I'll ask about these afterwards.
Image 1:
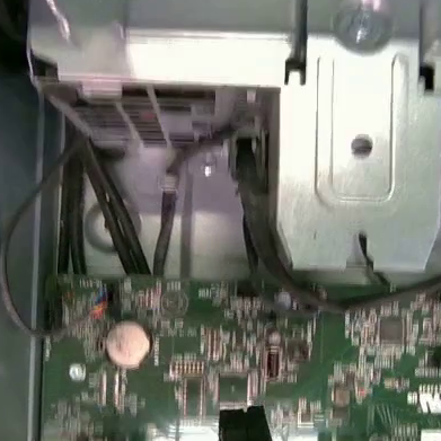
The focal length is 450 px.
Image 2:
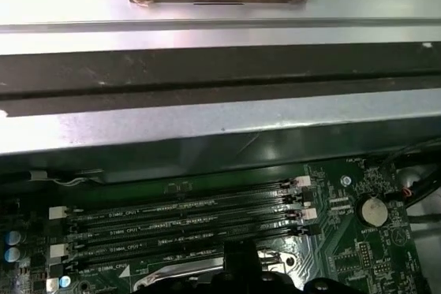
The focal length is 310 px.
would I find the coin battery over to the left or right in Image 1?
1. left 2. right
1. left
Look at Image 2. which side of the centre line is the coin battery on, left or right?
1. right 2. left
1. right
